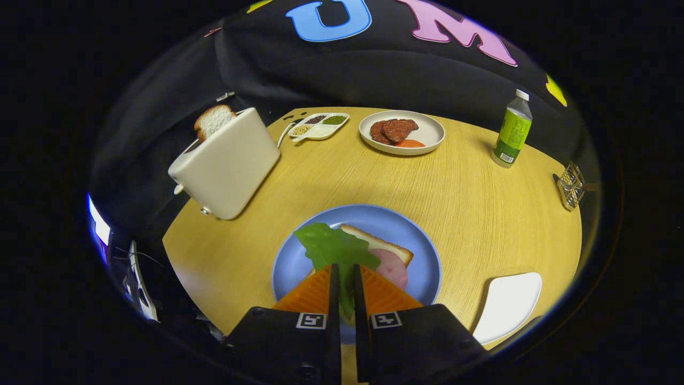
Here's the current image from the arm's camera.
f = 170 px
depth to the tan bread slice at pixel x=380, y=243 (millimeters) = 191
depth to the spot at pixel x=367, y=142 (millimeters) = 340
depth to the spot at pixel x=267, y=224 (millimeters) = 264
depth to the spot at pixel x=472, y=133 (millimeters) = 351
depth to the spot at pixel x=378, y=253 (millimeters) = 176
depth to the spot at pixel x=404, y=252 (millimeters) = 179
